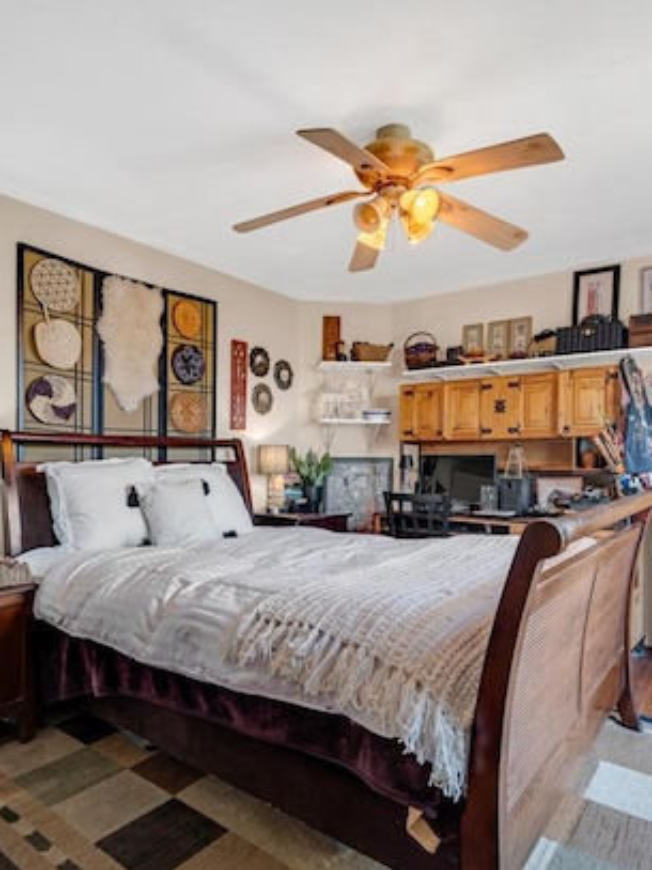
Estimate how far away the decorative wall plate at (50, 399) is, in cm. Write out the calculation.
Edges: (24, 398), (77, 398)
Real size ≈ 30.4 cm
Size in pixels = 77 - 24 = 53 px
Focal length ≈ 570 px
Depth = focal length · real size / size in pixels = 570 · 30.4 / 53 = 326.9 cm
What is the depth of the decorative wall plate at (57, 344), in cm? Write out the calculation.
Edges: (58, 318), (58, 369)
Real size ≈ 30.0 cm
Size in pixels = 369 - 318 = 51 px
Depth = focal length · real size / size in pixels = 570 · 30.0 / 51 = 335.3 cm
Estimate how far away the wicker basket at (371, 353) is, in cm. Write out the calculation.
Edges: (350, 350), (390, 353)
Real size ≈ 35.4 cm
Size in pixels = √((390 - 350)² + (353 - 350)²) = 40 px
Depth = focal length · real size / size in pixels = 570 · 35.4 / 40 = 504.4 cm
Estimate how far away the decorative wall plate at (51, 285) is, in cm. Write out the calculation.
Edges: (55, 258), (55, 312)
Real size ≈ 30.7 cm
Size in pixels = 312 - 258 = 54 px
Depth = focal length · real size / size in pixels = 570 · 30.7 / 54 = 324.1 cm
